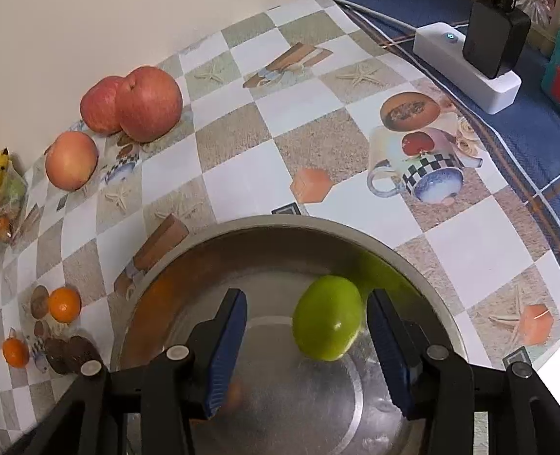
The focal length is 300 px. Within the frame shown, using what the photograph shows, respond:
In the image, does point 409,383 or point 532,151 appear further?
point 532,151

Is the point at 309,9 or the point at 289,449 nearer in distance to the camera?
the point at 289,449

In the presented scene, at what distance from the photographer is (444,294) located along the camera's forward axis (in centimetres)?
16.6

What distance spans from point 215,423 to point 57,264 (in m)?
0.24

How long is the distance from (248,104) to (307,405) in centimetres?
25.3

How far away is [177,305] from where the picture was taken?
0.661 ft

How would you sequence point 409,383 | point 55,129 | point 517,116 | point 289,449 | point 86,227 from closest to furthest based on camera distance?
1. point 409,383
2. point 289,449
3. point 517,116
4. point 86,227
5. point 55,129

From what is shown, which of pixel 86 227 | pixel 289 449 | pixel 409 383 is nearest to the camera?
pixel 409 383

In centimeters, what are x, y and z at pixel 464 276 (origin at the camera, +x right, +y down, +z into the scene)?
(11.9, 3.3, 16.6)

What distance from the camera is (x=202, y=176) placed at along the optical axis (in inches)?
9.45

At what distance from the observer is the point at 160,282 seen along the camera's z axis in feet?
0.63

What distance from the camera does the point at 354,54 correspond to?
0.871 feet

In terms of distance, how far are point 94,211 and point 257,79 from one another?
0.724 feet

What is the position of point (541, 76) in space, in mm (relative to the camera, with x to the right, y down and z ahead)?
(276, -162, 195)

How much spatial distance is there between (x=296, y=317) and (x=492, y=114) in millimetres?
235

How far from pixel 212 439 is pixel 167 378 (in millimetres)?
151

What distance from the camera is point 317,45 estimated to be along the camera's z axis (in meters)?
0.28

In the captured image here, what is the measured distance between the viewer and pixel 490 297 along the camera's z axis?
0.507ft

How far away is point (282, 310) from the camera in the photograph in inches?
7.52

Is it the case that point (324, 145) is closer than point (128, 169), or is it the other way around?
point (324, 145)

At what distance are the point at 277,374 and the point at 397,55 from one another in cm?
30.2

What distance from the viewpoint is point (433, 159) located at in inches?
7.68

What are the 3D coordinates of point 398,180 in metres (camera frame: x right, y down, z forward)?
(0.084, -0.033, 0.199)
